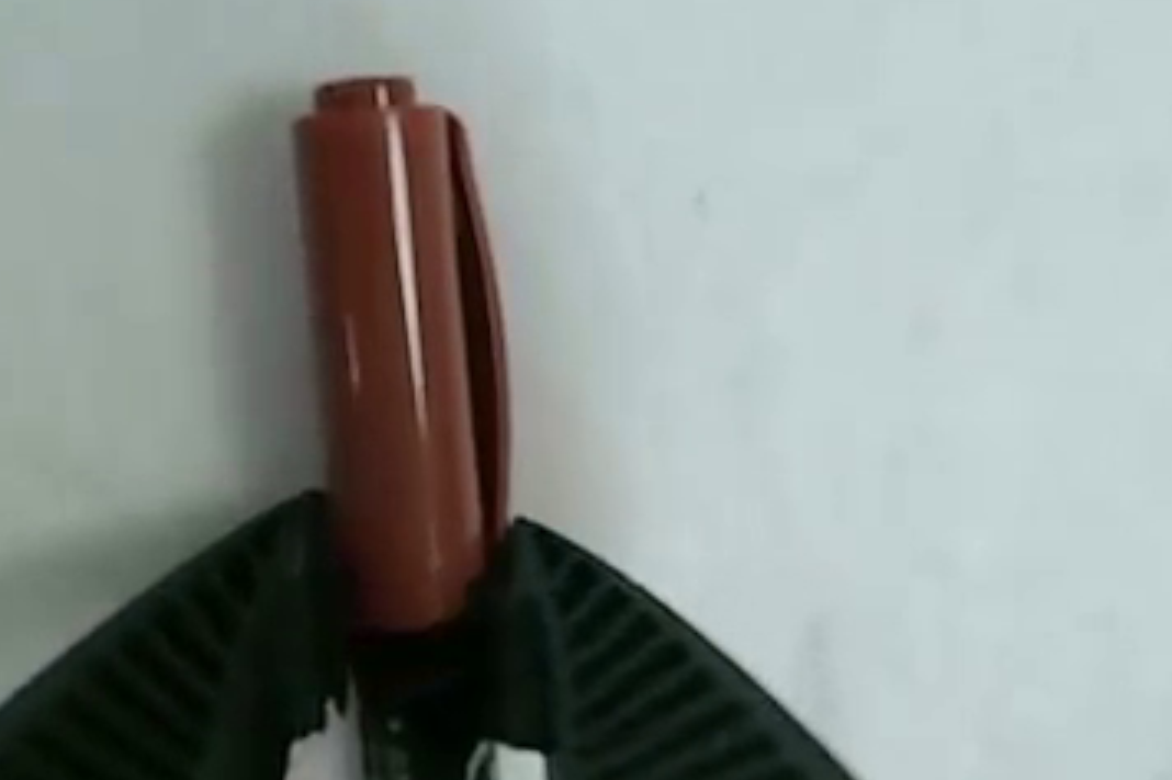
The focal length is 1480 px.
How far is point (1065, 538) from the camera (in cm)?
14.3
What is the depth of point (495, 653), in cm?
12.0
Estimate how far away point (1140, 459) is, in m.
0.14
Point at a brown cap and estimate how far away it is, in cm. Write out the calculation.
Position in the image: (393, 225)
Endpoints: (380, 80), (438, 620)
Size in pixels = sqrt((438 - 380)^2 + (620 - 80)^2) = 543 px
Physical size: about 4.7 cm
Depth = focal length * physical size / size in pixels = 1480 * 4.7 / 543 = 12.8 cm
